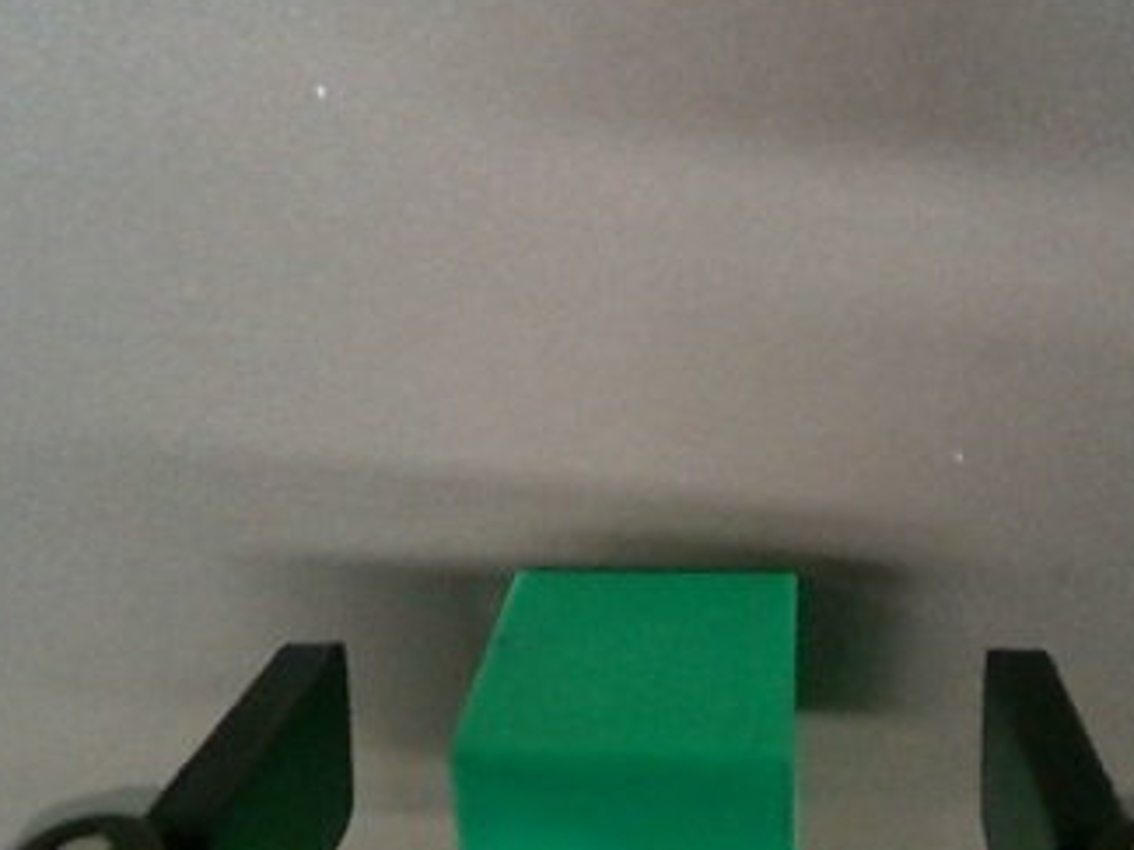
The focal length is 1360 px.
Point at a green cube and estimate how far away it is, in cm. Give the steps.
Position in the image: (635, 834)
Edge pixels: (453, 797), (796, 794)
Span in the image = sqrt((796 - 453)^2 + (797 - 794)^2) = 343 px
Physical span: about 3.5 cm
Distance from the camera = focal length * physical span / span in the image = 1360 * 3.5 / 343 = 13.9 cm
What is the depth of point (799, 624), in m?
0.169
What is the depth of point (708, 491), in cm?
16.3
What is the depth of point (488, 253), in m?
0.156
